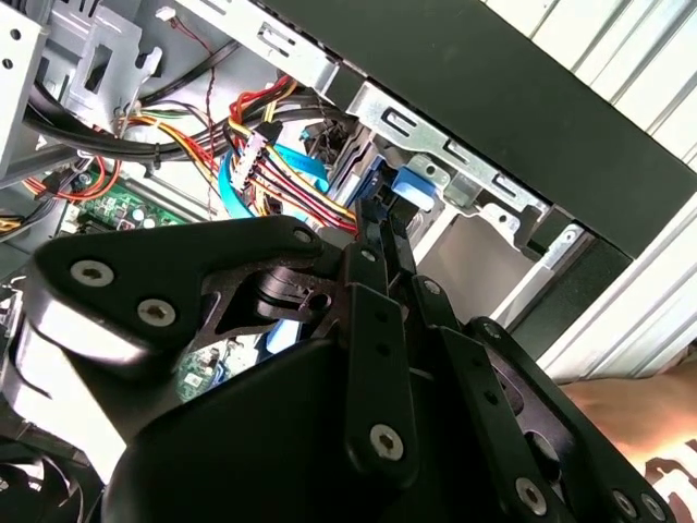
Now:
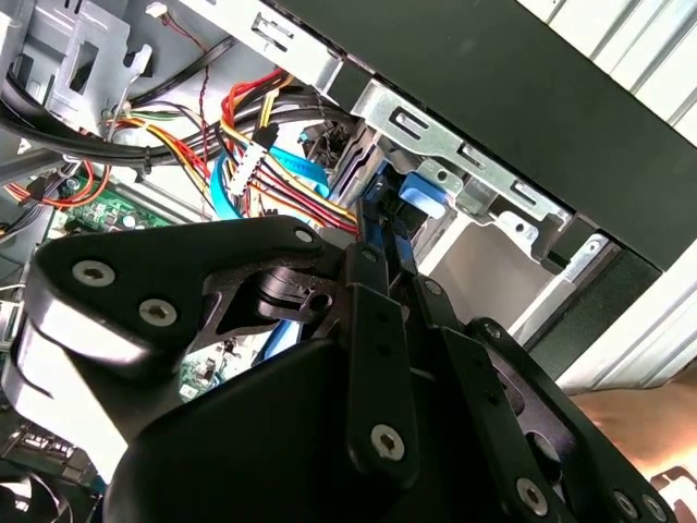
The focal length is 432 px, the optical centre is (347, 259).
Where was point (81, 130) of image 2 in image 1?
[94, 127]
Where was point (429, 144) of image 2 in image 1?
[417, 141]
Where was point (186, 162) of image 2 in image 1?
[196, 158]
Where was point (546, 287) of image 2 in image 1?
[526, 273]
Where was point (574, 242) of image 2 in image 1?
[552, 231]
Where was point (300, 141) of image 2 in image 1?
[301, 138]
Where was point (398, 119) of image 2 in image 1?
[389, 118]
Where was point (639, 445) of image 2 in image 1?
[629, 432]
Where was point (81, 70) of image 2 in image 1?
[95, 71]
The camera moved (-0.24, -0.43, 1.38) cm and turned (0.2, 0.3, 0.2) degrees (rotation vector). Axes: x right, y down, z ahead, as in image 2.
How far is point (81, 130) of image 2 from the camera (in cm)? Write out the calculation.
In image 1: (94, 127)
Lens distortion: small
With the camera's turn undone = (94, 127) rotated by (-0.2, -0.3, -0.2) degrees = (91, 129)
Parallax in x = 91 − 81 = 10 px
Pixels from centre = 91 − 347 = -256 px
Depth = (focal length × move right − pixels from centre × move ahead) ÷ parallax = (432 × (-0.24) − (-256) × 1.38) ÷ 10 = (-103.68 − (-353.28)) ÷ 10 = 249.6 ÷ 10 = 25.0 cm
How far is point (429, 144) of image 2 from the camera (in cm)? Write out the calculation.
In image 1: (417, 141)
Lens distortion: small
With the camera's turn undone = (417, 141) rotated by (-0.2, -0.3, -0.2) degrees = (414, 142)
Parallax in x = 414 − 429 = -15 px
Pixels from centre = 414 − 347 = 67 px
Depth = (focal length × move right − pixels from centre × move ahead) ÷ parallax = (432 × (-0.24) − 67 × 1.38) ÷ (-15) = (-103.68 − 92.46) ÷ (-15) = -196.14 ÷ (-15) = 13.1 cm
